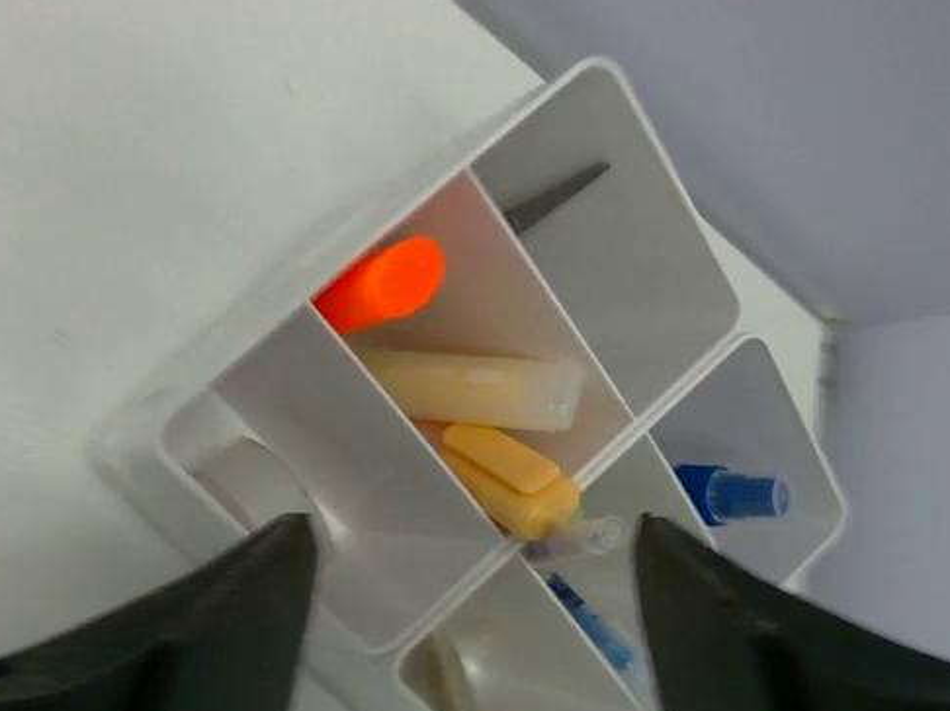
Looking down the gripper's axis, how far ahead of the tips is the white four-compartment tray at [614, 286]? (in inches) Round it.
About 5 inches.
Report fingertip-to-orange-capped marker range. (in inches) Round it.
About 3 inches.
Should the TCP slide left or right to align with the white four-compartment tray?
Right.
